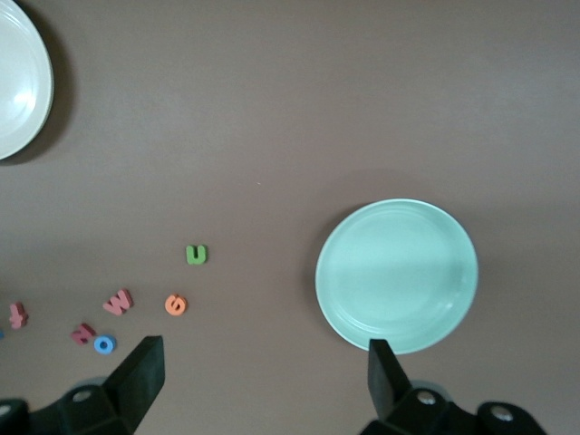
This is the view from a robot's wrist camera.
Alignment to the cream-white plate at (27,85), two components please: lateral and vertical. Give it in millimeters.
left 295 / up 186

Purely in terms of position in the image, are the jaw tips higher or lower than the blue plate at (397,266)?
lower

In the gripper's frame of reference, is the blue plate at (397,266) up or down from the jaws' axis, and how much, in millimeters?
down 34

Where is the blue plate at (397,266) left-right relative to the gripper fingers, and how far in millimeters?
right 147

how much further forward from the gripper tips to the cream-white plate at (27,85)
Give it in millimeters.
267

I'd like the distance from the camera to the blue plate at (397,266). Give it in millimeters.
445

